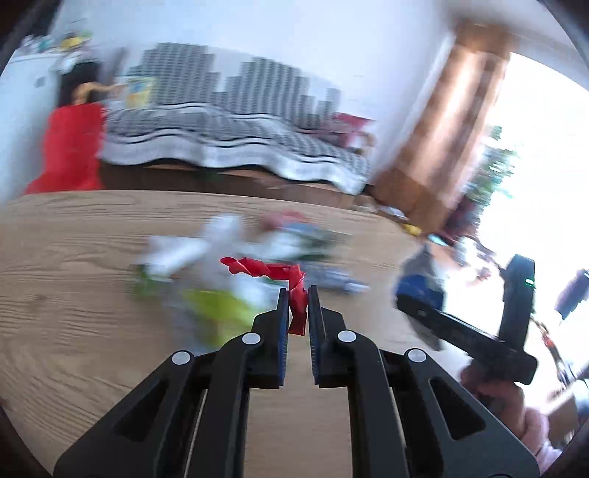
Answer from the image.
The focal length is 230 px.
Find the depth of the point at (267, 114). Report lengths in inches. 53.1 inches
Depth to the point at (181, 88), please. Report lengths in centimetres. 103.6 centimetres
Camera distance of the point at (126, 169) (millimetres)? 764 millimetres
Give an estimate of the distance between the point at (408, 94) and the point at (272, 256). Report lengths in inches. 95.4 inches
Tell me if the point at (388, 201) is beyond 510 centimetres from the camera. no
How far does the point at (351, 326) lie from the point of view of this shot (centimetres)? 31.1 centimetres
